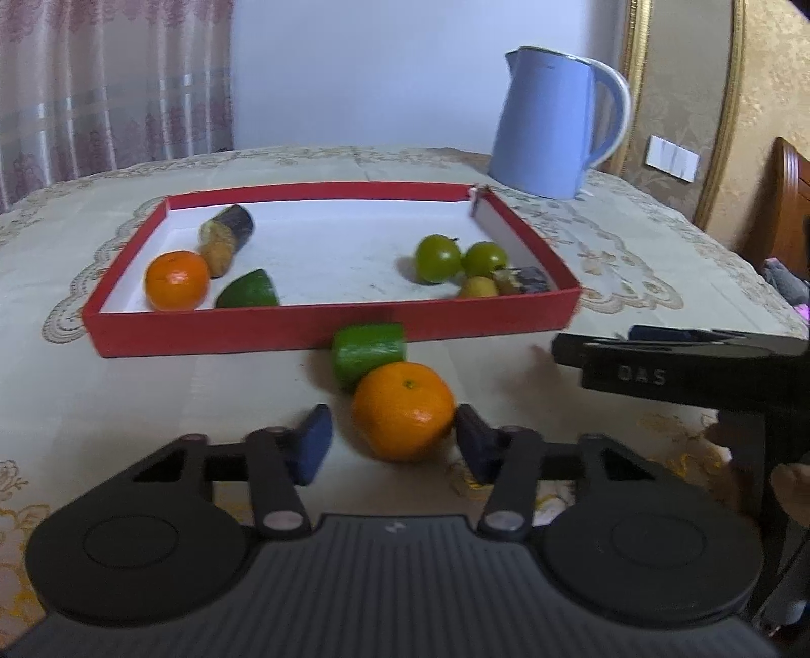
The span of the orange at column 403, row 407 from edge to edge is 39mm.
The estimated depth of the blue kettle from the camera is 473mm.
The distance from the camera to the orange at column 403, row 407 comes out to 138mm.
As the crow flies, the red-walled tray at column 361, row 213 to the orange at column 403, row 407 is 249mm.
